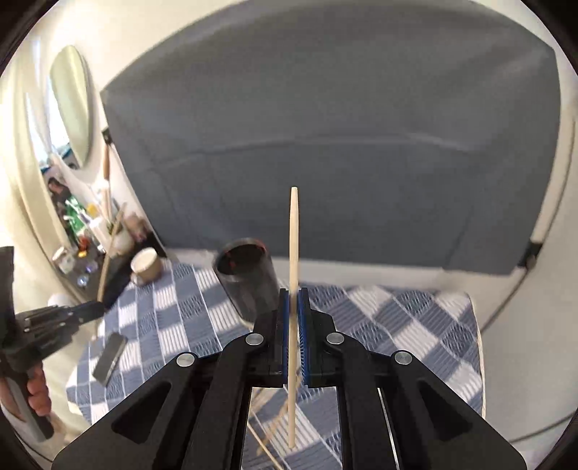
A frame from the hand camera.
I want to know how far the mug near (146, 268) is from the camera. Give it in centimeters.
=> 56.3
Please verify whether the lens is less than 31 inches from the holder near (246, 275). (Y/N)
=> Y
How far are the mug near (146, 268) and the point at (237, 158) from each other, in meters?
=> 0.427
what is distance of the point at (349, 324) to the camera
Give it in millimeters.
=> 422
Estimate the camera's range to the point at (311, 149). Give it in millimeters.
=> 380
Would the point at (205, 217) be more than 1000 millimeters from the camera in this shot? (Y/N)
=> N
